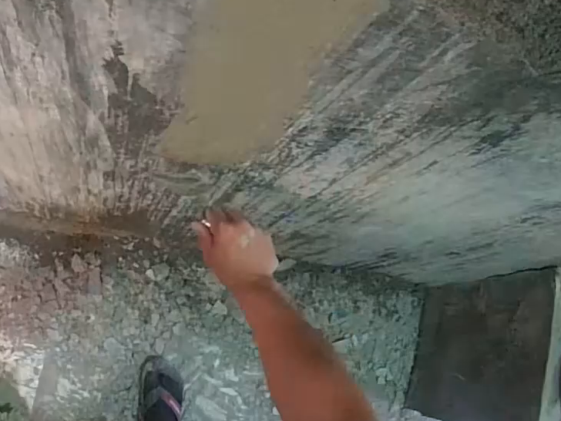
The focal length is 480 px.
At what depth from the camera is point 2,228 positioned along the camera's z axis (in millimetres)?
1098

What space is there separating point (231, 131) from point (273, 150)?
0.242 ft

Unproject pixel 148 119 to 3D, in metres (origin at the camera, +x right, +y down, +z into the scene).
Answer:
(-0.160, -0.114, 0.567)

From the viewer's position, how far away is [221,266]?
2.091 ft

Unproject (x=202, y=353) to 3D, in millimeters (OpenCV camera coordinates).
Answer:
(-202, 389, 1241)

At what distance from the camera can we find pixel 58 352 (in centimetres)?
111.4

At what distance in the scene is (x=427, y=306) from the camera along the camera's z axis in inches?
58.64

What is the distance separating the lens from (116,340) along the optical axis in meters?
1.16

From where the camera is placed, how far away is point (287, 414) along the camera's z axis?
1.579ft

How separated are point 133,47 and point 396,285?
1235mm

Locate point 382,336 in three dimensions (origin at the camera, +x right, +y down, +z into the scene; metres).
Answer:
(0.332, 0.371, 1.410)

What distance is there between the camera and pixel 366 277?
4.654ft

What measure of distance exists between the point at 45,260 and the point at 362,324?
0.93 meters

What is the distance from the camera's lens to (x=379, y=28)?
363mm

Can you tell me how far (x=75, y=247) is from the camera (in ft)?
3.79
